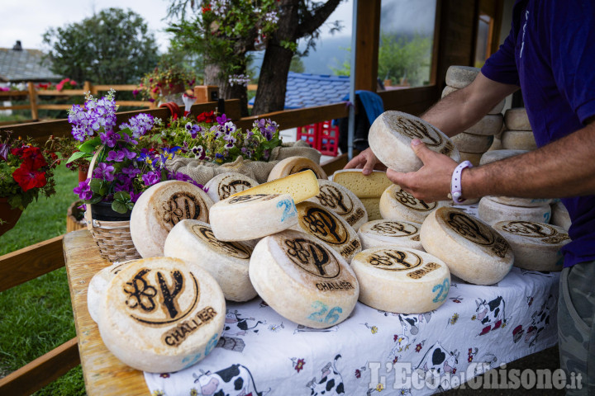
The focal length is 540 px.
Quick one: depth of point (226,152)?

Seen from the camera, point (226,152) lies at a depth of 6.8 ft.

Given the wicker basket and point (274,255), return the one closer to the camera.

Looking at the wicker basket and point (274,255), the camera sits closer to point (274,255).

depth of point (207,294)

Along the camera's viewing axis, point (207,294) is 3.9 ft out.

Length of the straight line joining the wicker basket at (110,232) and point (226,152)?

distance from the wicker basket at (110,232) to point (226,152) is roughly 2.2 ft

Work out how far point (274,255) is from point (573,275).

The vector from point (274,255) to point (573,275) has a length of 2.6 ft.

